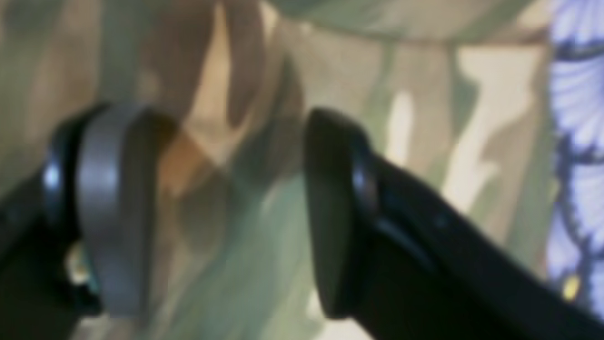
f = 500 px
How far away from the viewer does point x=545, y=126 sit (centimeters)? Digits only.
15.1

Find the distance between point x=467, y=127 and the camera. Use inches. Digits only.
5.6

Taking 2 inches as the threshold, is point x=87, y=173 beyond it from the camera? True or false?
true

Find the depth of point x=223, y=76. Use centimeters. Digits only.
11.8

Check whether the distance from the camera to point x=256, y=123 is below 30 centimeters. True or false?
true

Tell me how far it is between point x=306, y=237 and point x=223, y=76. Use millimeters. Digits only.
47

